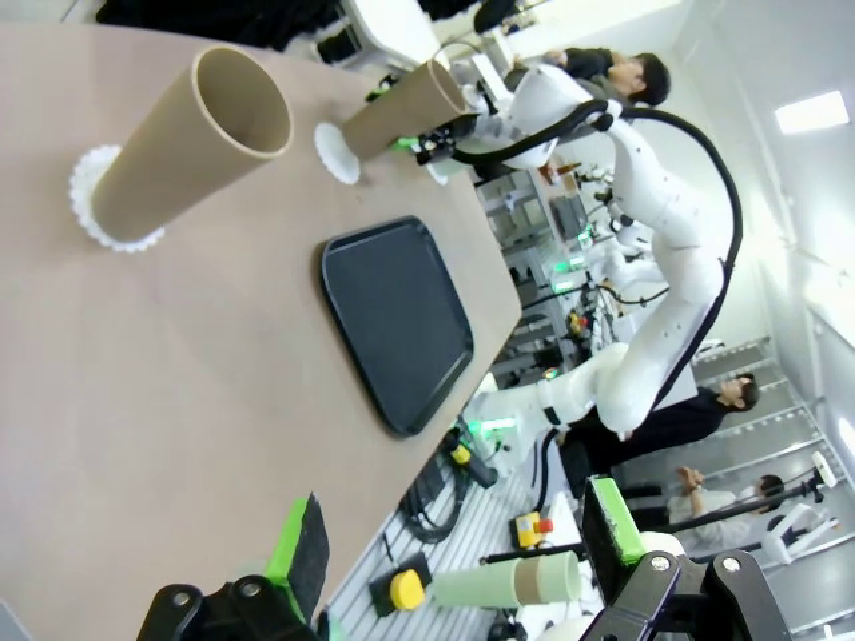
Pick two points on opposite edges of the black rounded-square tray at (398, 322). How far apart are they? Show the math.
Physical size: about 25.2 cm
Edge pixels: (362, 232), (439, 405)
Size in pixels = sqrt((439 - 362)^2 + (405 - 232)^2) = 189 px
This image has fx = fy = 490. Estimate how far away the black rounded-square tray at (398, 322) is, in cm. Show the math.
Depth = focal length * physical size / size in pixels = 490 * 25.2 / 189 = 65.3 cm
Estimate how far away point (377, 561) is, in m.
0.70
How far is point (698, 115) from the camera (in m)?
4.10
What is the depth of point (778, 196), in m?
3.19
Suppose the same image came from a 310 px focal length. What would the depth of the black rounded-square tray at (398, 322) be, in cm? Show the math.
Depth = focal length * physical size / size in pixels = 310 * 25.2 / 189 = 41.3 cm
